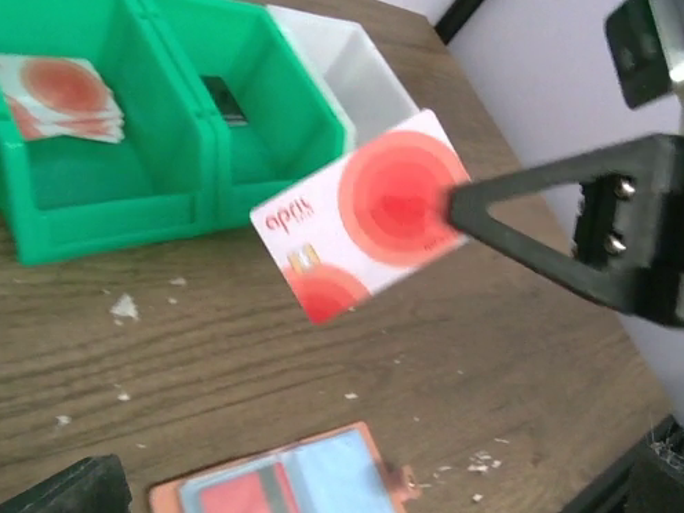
how far left right up down to get on the glossy green plastic bin near [36, 11]
A rough figure will do.
left: 9 in / up: 4 in
How far is the glossy green plastic bin near [36, 11] beyond where the jaws currently end, along the gripper axis? A rough figure will do.
~13 in
how far forward along the approach axis is the card near [356, 228] relative to the finger tips
A rough figure will do.
~5 in
